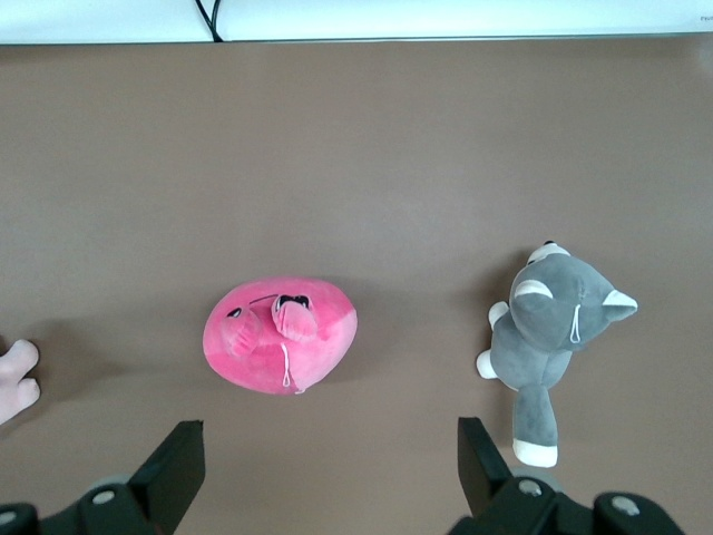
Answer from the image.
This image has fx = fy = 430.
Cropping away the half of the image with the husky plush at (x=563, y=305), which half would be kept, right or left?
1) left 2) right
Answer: 1
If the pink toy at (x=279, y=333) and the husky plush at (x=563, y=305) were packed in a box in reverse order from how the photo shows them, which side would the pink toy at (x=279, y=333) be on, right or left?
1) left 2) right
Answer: 2
